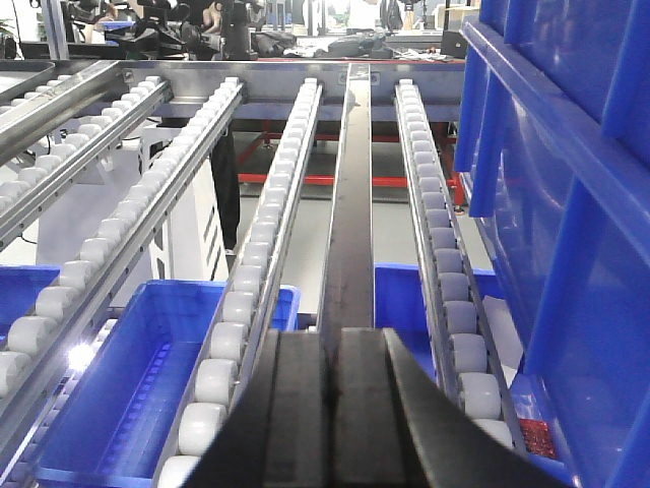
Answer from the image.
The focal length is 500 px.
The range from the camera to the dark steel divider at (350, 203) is 20.1 inches.
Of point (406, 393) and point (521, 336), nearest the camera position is point (406, 393).
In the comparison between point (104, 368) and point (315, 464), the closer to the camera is point (315, 464).
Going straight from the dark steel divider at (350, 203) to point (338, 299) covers 7.1 inches.
